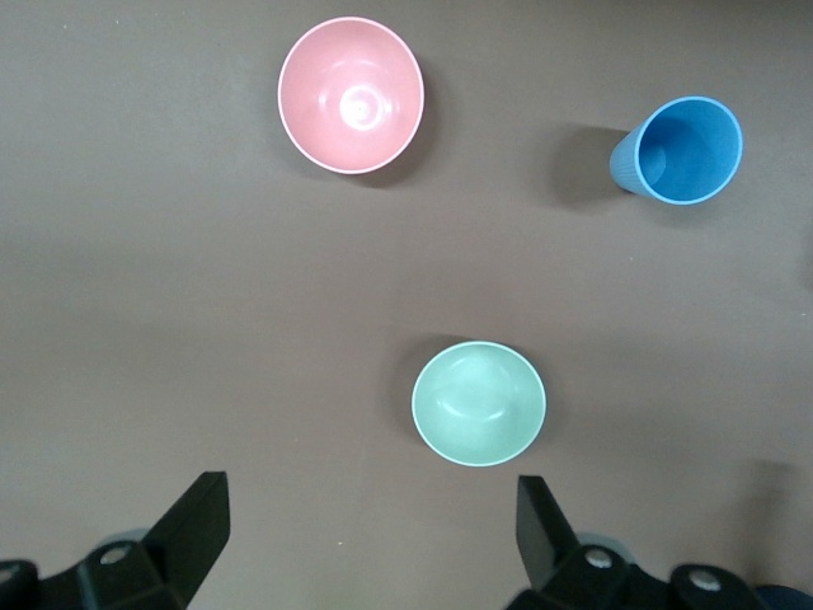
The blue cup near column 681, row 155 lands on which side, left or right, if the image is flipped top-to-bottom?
right
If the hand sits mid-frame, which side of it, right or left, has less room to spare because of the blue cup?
right
